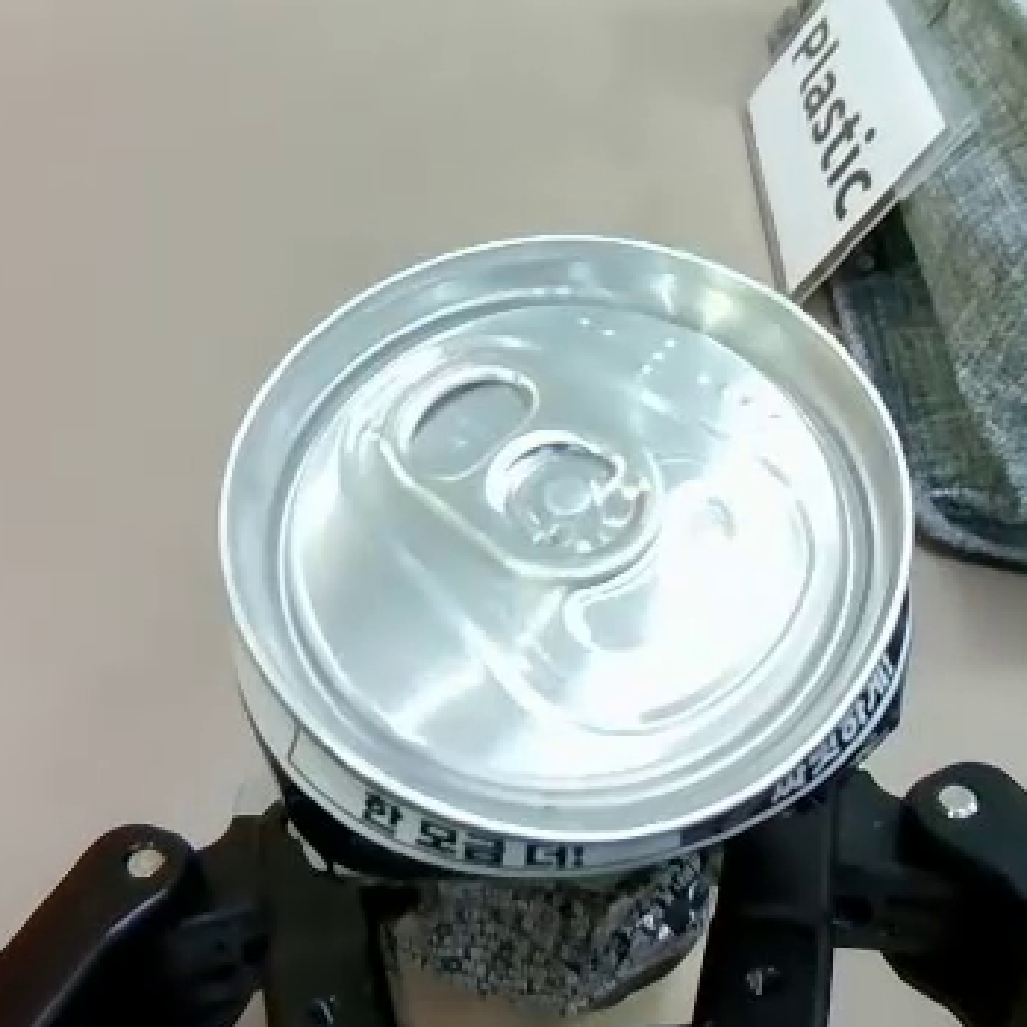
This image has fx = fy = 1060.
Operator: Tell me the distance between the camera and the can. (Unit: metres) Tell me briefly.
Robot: 0.085 metres from the camera.
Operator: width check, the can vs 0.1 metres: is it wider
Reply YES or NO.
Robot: NO.
